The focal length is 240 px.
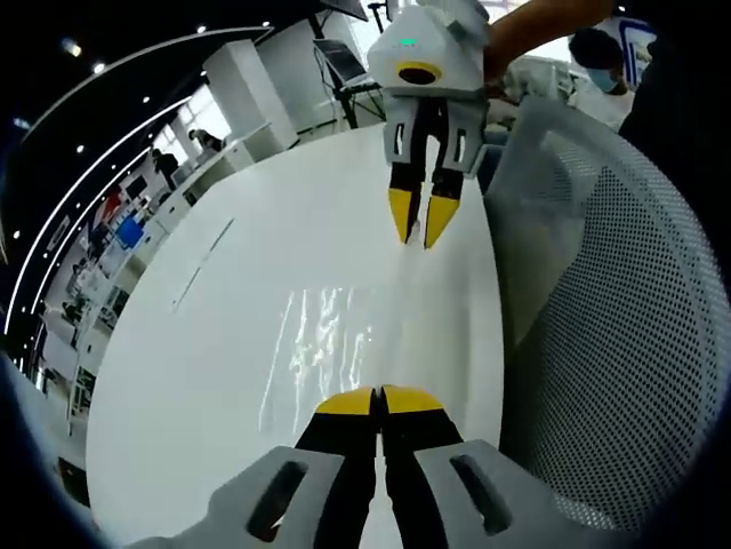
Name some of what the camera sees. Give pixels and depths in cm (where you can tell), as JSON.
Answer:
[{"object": "white table", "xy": [207, 332], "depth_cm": 31.4}, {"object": "clear resealable bag", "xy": [327, 343]}]

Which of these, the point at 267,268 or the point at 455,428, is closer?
the point at 455,428

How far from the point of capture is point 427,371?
0.640 feet

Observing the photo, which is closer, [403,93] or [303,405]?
[403,93]

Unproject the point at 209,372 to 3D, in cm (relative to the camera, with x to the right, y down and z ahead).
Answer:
(-22.8, 13.4, 26.2)

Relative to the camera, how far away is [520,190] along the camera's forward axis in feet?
0.791

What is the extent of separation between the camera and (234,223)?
53.3 centimetres

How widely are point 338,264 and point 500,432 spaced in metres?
0.265

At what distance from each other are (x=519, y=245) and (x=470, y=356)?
0.139 m

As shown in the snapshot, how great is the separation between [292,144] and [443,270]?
4.999m

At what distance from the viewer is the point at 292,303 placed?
29.4 cm

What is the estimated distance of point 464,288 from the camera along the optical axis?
0.770ft

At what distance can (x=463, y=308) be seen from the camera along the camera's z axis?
0.222m

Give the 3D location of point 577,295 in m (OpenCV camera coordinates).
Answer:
(0.166, 0.016, 0.144)

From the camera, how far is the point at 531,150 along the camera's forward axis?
20.9 centimetres

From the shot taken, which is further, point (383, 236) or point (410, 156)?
point (383, 236)

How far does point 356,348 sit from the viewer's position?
0.755 ft

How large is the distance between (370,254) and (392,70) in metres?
0.222
